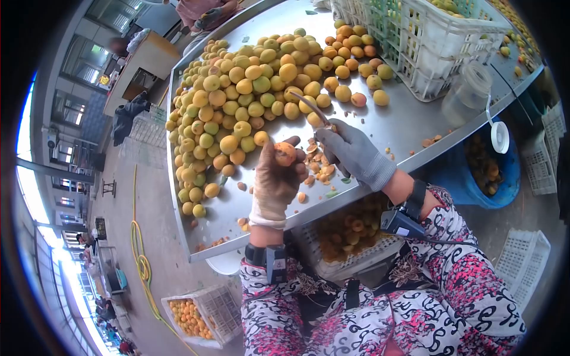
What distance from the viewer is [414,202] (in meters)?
0.213

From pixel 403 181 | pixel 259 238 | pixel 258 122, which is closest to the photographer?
pixel 403 181

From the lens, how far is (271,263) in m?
0.266

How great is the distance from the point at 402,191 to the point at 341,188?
182 mm

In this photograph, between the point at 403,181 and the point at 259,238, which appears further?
the point at 259,238

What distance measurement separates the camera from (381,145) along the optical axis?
1.246ft

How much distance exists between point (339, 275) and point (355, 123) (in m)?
0.429

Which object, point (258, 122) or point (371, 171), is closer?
point (371, 171)

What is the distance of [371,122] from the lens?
1.312 ft

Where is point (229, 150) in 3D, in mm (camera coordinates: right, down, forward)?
(-175, -77, 459)

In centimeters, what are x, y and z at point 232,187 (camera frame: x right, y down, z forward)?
(-18.4, 2.4, 51.7)

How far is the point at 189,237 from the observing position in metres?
0.509

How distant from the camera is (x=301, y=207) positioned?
424 millimetres

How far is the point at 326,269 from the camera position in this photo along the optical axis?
0.553 metres

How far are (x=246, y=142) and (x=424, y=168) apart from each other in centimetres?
58.8

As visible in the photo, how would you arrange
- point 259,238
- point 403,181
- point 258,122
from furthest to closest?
point 258,122 > point 259,238 > point 403,181

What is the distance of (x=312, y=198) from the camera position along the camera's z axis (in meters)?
0.424

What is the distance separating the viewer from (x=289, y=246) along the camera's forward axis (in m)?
0.490

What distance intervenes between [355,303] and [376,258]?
0.170m

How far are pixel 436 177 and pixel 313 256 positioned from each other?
0.523 m

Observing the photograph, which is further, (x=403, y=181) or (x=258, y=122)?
(x=258, y=122)

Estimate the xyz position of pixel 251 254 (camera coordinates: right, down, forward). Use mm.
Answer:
(-78, 134, 298)

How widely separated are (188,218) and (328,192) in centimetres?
45.9
